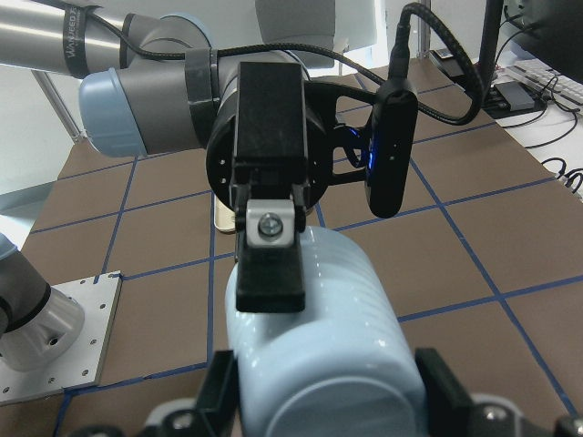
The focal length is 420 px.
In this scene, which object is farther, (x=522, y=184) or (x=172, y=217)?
(x=172, y=217)

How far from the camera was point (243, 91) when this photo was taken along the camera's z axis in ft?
0.654

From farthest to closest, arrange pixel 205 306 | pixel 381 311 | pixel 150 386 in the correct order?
pixel 205 306, pixel 150 386, pixel 381 311

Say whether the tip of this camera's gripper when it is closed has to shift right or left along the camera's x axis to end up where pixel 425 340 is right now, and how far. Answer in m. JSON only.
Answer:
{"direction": "right", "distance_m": 0.191}

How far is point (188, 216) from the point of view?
99.5 cm

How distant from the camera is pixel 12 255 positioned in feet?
2.163

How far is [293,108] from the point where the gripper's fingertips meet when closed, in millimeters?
115

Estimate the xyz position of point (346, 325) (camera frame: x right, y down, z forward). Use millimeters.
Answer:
(18, 34, 138)

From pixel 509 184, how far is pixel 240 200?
830 millimetres

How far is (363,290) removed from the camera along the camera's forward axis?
0.158 metres

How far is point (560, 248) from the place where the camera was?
716 mm

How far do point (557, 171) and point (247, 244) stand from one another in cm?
101.7

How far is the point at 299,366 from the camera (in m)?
0.127

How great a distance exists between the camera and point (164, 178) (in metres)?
1.145

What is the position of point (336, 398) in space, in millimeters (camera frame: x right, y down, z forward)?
(13, 53, 126)

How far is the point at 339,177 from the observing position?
0.338 metres

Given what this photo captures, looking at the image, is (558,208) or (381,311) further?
(558,208)

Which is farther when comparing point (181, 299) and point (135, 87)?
point (181, 299)

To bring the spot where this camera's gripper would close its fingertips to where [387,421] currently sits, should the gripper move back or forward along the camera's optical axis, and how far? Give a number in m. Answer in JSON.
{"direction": "back", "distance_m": 0.030}

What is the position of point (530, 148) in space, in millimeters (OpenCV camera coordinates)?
(589, -176, 1044)

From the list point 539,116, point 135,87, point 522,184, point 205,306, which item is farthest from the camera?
point 539,116

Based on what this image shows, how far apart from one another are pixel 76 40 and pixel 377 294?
36.6cm

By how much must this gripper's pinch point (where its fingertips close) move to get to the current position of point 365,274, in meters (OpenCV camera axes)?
(0.017, -0.036, 0.010)

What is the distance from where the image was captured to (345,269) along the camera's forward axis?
0.166 metres

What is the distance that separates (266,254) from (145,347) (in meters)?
0.675

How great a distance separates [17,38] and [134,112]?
5.99 inches

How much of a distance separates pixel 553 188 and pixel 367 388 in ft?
2.804
